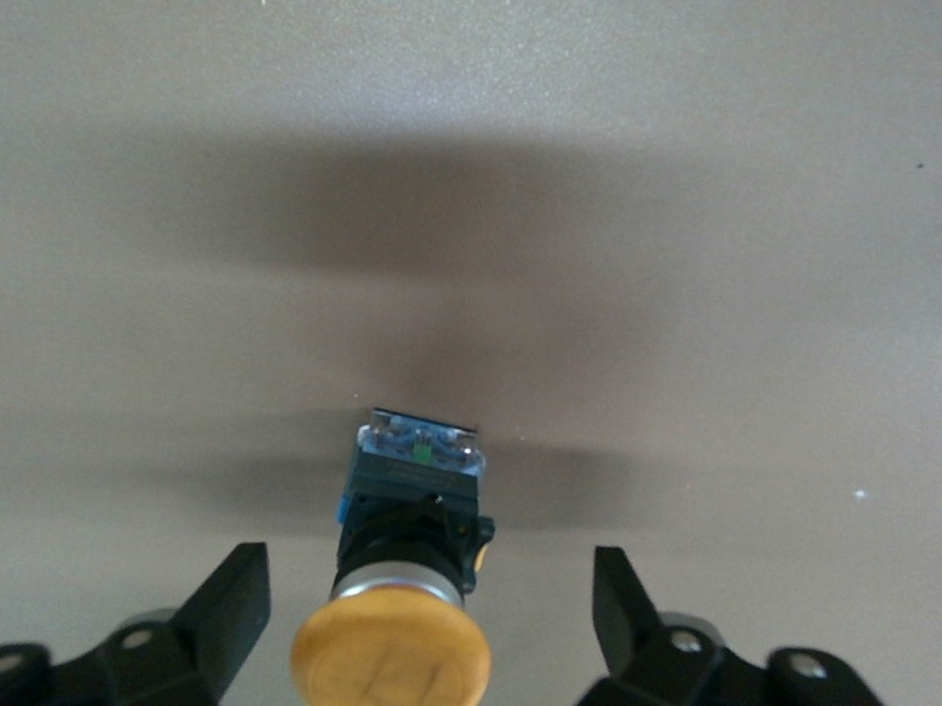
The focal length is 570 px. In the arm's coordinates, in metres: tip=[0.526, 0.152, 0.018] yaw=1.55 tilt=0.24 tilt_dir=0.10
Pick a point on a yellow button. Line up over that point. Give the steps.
Yellow button: at (395, 653)
Where the gripper would land: (438, 513)
Offset right in the picture: about -0.006 m
Offset up in the picture: about 0.026 m (as if seen from straight overhead; perspective puts the point's pixel below the landing spot)
Picture right, in the arm's axes = (cos(yaw), sin(yaw)) = (cos(1.55), sin(1.55)) = (0.021, 1.000)
Picture up, in the arm's axes = (-sin(yaw), cos(yaw)) = (-1.000, 0.021)
Move = offset right * picture right + offset up * picture up = -0.006 * (0.021, 1.000) + 0.026 * (-1.000, 0.021) = (-0.026, -0.005) m
New position = tip + move = (0.526, 0.152) + (-0.026, -0.005) = (0.500, 0.147) m
Length of the move = sqrt((-0.026)^2 + (-0.005)^2) = 0.026 m
Lined up before moving (within 0.02 m)? 0.026 >= 0.02, so no
